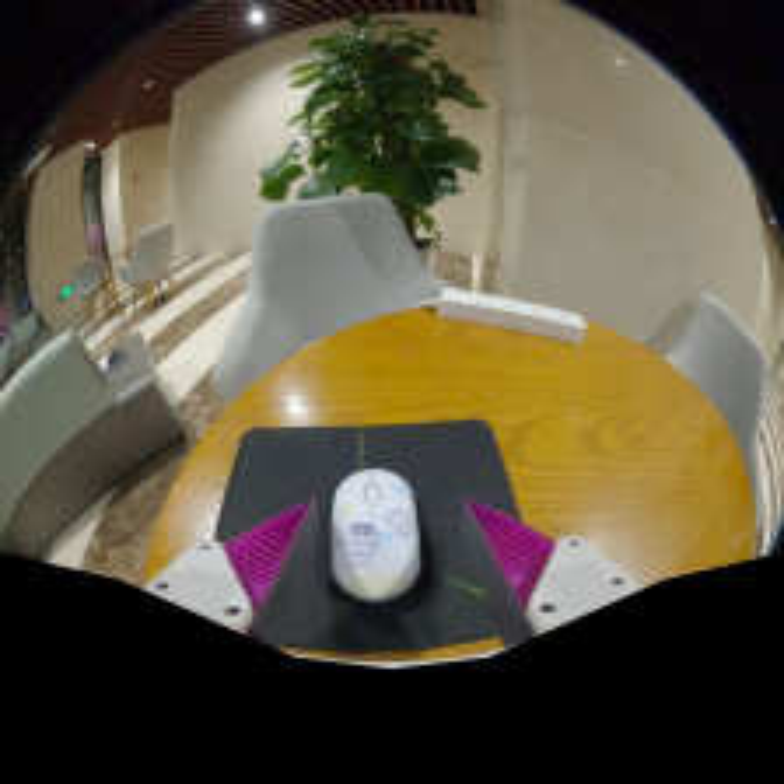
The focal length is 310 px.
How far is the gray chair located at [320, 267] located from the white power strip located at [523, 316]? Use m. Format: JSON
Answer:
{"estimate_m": 0.705}
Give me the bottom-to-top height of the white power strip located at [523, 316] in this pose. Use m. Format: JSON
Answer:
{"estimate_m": 0.027}
